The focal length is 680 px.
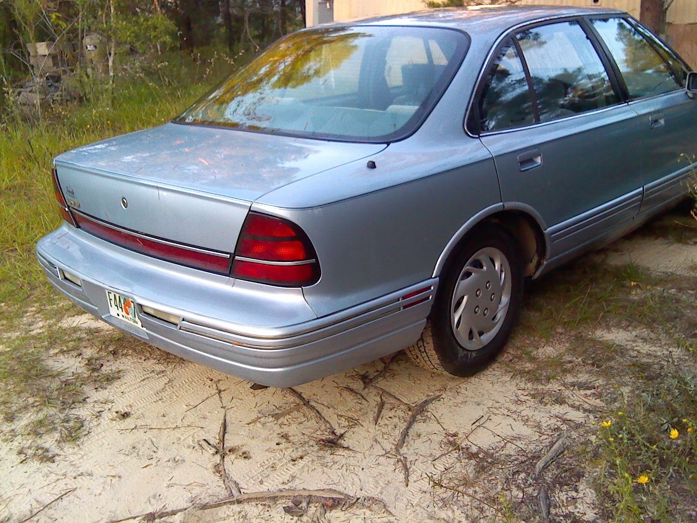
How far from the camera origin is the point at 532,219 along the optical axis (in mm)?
3078

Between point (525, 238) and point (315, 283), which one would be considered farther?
point (525, 238)

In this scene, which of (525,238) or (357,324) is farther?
(525,238)

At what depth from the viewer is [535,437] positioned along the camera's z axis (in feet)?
8.58

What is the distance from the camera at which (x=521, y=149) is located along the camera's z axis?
9.61ft

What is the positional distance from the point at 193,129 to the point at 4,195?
3139mm

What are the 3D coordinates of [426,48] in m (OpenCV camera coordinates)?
(0.34, -0.94, 2.98)

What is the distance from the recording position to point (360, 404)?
2.90m

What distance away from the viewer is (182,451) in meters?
2.62

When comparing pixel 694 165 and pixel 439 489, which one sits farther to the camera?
pixel 694 165

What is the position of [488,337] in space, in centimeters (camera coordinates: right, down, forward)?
(63, 34, 307)

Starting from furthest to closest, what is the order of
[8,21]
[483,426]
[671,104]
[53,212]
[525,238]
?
1. [8,21]
2. [53,212]
3. [671,104]
4. [525,238]
5. [483,426]

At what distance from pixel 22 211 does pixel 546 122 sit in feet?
12.6

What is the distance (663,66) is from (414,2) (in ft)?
20.2

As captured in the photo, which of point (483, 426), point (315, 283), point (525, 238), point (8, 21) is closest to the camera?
point (315, 283)

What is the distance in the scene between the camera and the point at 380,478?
2438mm

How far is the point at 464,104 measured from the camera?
277 centimetres

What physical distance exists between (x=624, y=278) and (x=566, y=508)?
1996 mm

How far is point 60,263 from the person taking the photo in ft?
9.27

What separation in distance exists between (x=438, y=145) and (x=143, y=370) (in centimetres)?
173

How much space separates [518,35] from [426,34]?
43 cm

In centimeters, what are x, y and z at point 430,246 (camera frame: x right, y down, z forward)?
(31, -6, 254)

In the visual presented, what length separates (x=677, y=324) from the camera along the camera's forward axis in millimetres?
3381
